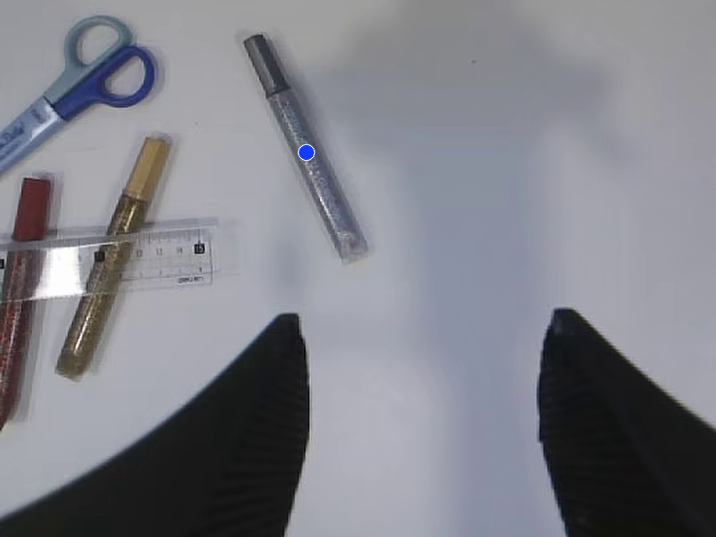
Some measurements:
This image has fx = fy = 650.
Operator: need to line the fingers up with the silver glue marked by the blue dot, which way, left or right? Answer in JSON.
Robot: {"value": "left"}
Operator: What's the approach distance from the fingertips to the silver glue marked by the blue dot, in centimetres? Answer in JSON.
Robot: {"value_cm": 22.3}
